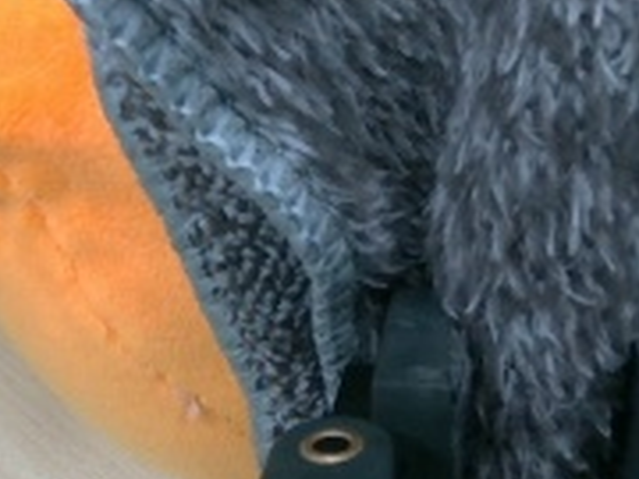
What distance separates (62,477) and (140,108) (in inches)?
5.13

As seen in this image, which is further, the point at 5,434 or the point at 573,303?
the point at 5,434

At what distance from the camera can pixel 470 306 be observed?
0.265ft

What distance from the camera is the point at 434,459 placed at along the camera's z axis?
0.236 ft

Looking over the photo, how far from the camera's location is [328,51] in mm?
87

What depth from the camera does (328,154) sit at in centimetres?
8.8

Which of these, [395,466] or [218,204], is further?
[218,204]

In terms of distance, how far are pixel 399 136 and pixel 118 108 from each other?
1.21 inches

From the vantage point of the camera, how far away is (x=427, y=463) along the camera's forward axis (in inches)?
2.84

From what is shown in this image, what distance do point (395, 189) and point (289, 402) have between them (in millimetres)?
30

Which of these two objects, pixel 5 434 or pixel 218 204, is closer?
pixel 218 204

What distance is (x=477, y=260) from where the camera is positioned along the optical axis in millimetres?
80

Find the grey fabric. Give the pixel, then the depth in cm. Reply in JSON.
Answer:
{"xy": [562, 62], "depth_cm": 7.3}

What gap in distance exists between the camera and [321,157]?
0.289 feet

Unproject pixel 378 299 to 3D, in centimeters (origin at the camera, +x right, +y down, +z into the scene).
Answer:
(0.7, 0.7, 9.3)

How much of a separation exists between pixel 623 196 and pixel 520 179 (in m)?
0.010

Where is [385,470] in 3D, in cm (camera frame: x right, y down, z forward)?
(0.6, 1.9, 6.4)

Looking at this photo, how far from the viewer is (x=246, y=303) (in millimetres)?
95

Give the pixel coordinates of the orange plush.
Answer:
[44,204]
